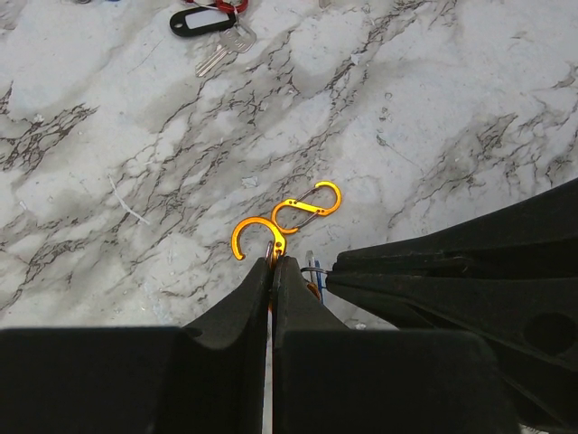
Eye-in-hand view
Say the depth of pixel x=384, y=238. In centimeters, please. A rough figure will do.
25 centimeters
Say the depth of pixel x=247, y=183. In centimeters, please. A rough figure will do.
24 centimeters
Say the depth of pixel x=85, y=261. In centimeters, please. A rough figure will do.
23 centimeters
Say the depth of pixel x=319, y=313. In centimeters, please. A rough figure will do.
9 centimeters
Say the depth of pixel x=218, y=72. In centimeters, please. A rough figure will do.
25 centimeters
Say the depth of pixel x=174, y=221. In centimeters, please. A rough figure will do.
23 centimeters
